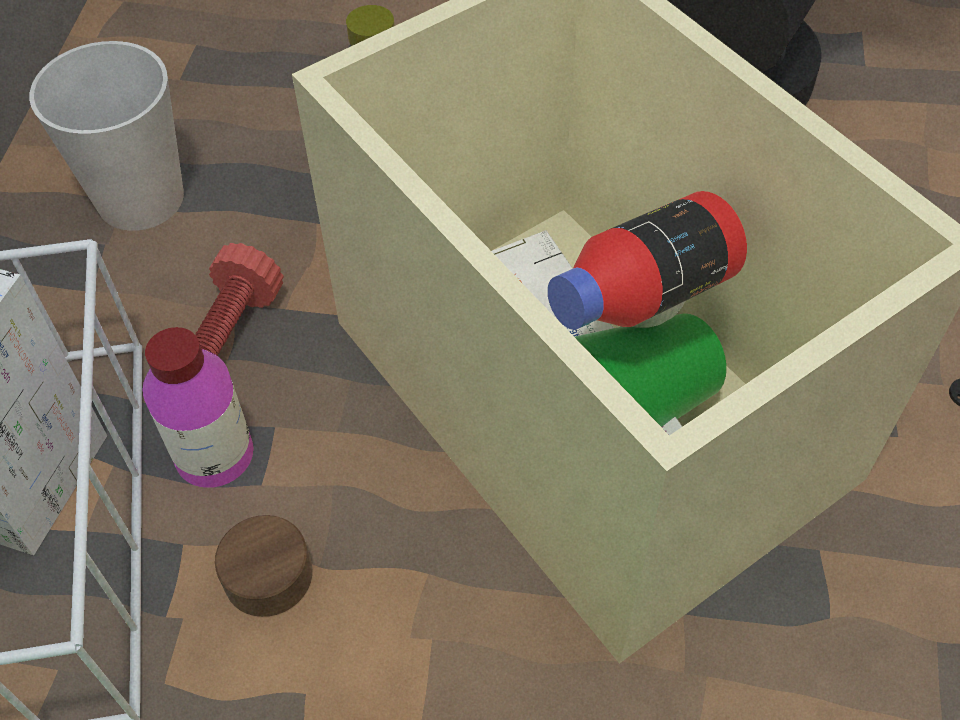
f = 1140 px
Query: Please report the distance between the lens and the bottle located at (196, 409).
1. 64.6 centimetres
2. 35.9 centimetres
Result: 1
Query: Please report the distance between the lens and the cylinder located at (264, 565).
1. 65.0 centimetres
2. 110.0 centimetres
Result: 1
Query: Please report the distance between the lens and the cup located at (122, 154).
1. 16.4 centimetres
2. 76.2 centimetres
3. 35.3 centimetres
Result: 2
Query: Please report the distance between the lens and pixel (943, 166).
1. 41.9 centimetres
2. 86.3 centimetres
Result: 2
